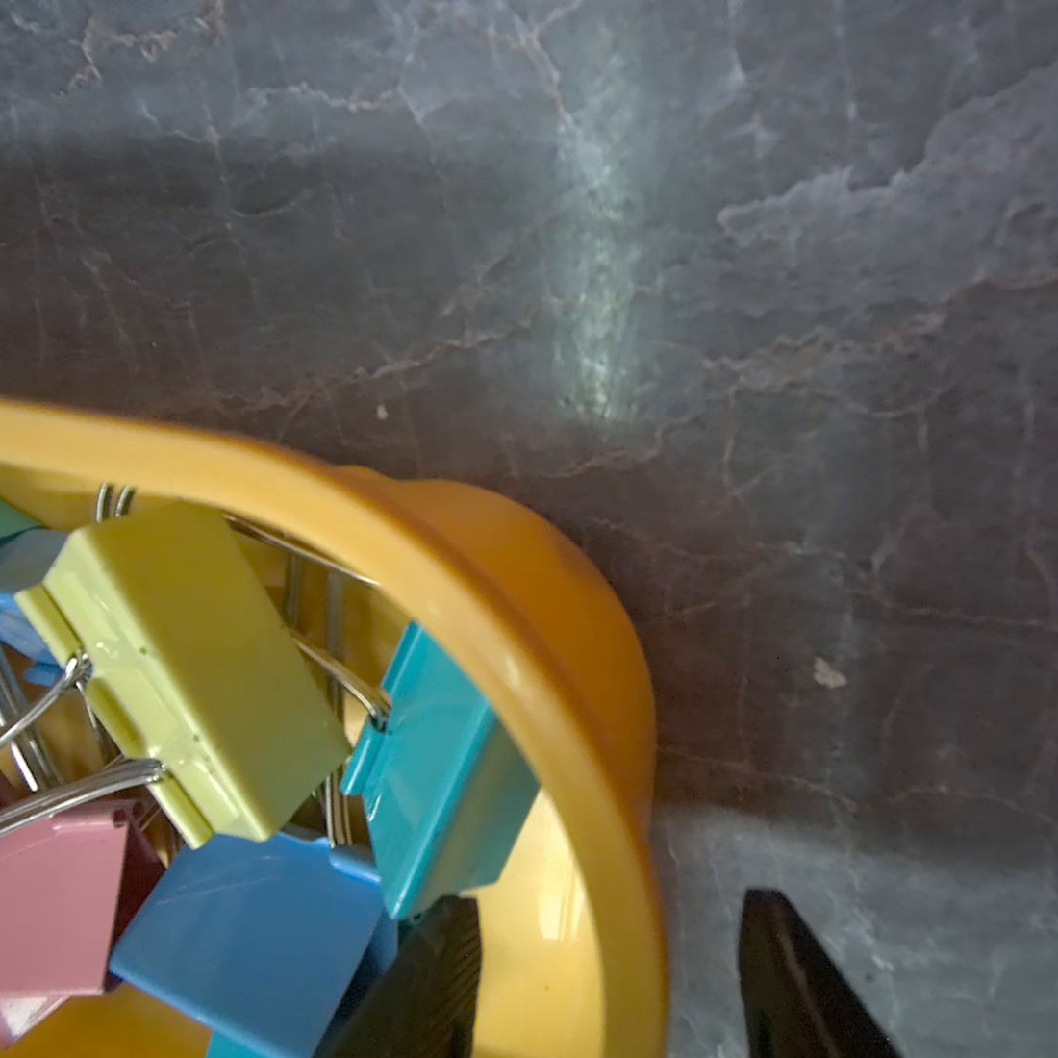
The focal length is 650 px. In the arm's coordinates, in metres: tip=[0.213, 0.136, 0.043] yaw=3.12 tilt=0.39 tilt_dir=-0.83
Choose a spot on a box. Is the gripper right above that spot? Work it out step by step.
Box: at (90, 432)
Where the gripper would land: (652, 809)
Gap right in the image: about -0.041 m
Gap up in the image: about 0.068 m
Image right, in the arm's axes = (cos(yaw), sin(yaw)) = (cos(3.12), sin(3.12)) = (-1.000, 0.022)
Image up, in the arm's axes = (-sin(yaw), cos(yaw)) = (-0.022, -1.000)
Move = gap right * image right + gap up * image up = -0.041 * (-1.000, 0.022) + 0.068 * (-0.022, -1.000) = (0.040, -0.069) m
Target = tip + move = (0.213, 0.136) + (0.040, -0.069) = (0.253, 0.067) m
Length of the move = sqrt(0.040^2 + (-0.069)^2) = 0.080 m
Lined up (within 0.02 m)? 0.080 >= 0.02, so no
